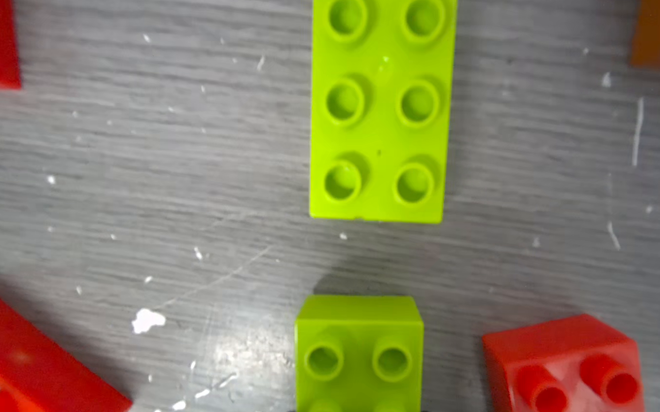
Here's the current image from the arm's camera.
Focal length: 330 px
Operator: What distance separates the lime brick at [359, 367] from the camera?
Robot: 7.4 centimetres.
Operator: the depth at the spot at [454, 192]?
Robot: 9.1 centimetres.
Operator: How far does the camera sit from the spot at [285, 313]?
Robot: 10.0 centimetres.
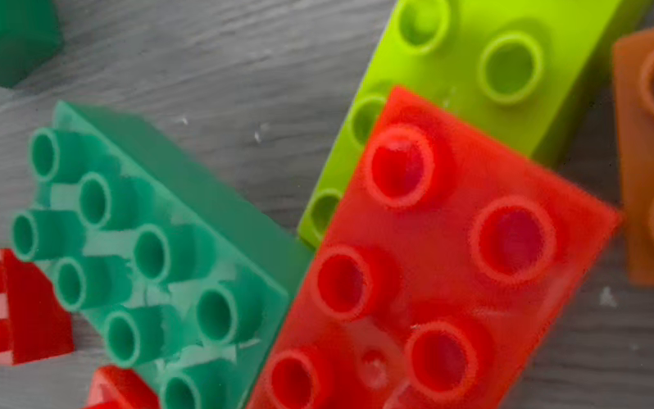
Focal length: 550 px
Operator: What distance separates the spot at [63, 333] from the camera?
Robot: 17.5 centimetres.
Operator: the depth at the dark green brick at [152, 270]?
Robot: 9.7 centimetres.
Operator: How far does the camera sit from the spot at [646, 300]?
Robot: 8.9 centimetres.
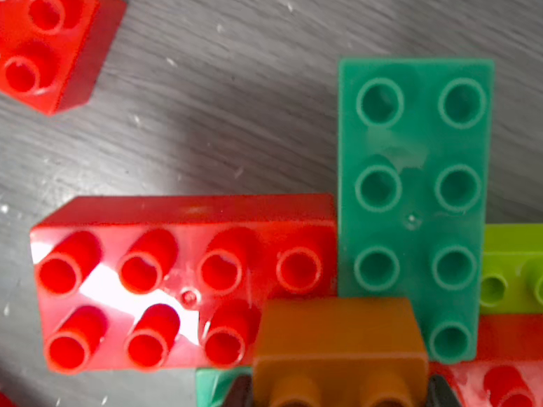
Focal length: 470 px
Operator: What distance separates the spot at [121, 287] from the camera?
Robot: 12.0 centimetres.
Operator: the depth at the spot at [159, 63]?
Robot: 14.2 centimetres.
Operator: How far does the camera sit from the spot at [143, 164]?
Robot: 15.3 centimetres.
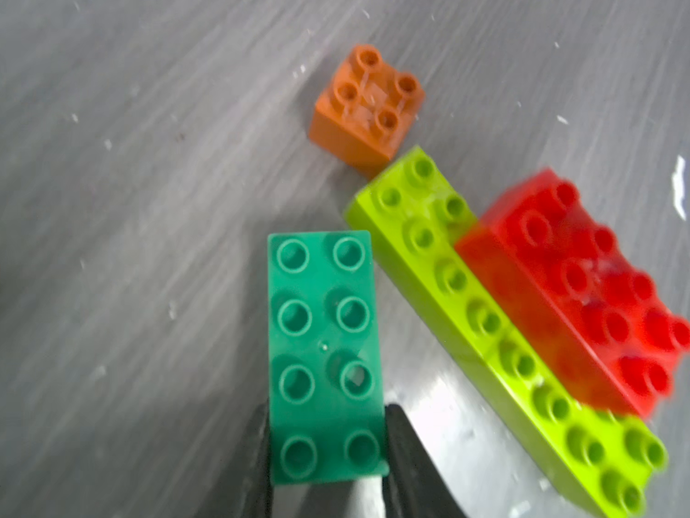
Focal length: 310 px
Operator: What distance separates the dark green brick at [323, 338] from the camera?
Robot: 8.9 centimetres.
Operator: the depth at the spot at [464, 247]?
Robot: 10.0 centimetres.
Operator: How far does the camera sit from the spot at [381, 142]?
Robot: 10.8 centimetres.
